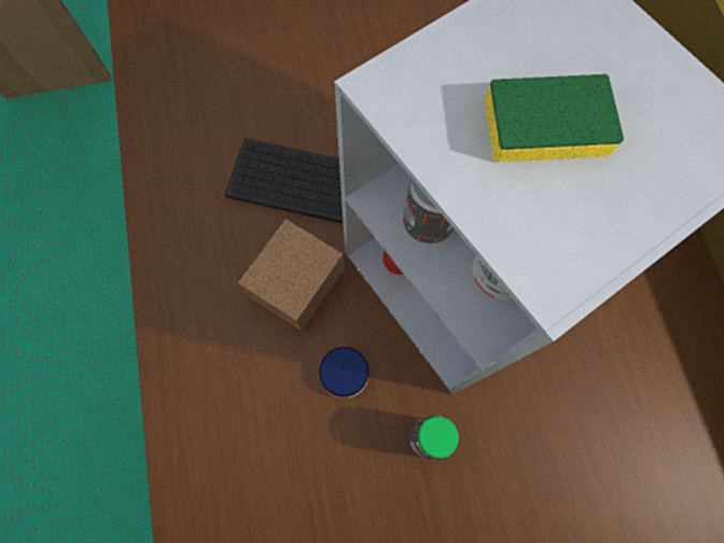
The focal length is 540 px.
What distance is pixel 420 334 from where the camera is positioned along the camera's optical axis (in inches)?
37.43

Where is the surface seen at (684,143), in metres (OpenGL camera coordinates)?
(0.307, 0.122, -0.512)

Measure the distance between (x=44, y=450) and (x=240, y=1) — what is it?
1431mm

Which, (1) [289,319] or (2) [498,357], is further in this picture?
(1) [289,319]

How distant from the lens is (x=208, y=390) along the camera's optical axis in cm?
92.6

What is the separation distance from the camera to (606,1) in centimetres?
56.4

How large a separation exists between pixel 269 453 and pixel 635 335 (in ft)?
2.21

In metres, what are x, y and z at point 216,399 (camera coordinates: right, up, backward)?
(-0.252, -0.220, -0.922)

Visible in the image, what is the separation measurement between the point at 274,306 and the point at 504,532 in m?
0.52

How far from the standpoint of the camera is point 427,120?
1.696 feet

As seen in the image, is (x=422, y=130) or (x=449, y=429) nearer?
(x=422, y=130)

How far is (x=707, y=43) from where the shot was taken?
92.4 cm

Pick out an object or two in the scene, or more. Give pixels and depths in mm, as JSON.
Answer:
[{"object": "box", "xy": [293, 274], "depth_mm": 905}, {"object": "keyboard", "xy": [287, 180], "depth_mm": 1033}, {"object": "jar", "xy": [433, 437], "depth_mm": 777}, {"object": "sponge", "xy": [552, 117], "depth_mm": 485}]

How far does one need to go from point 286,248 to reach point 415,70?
455 mm

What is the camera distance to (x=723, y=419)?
3.018 feet

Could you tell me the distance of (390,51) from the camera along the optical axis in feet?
1.77

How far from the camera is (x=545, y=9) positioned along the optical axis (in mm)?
560

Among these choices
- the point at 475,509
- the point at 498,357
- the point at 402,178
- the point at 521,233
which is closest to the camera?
the point at 521,233
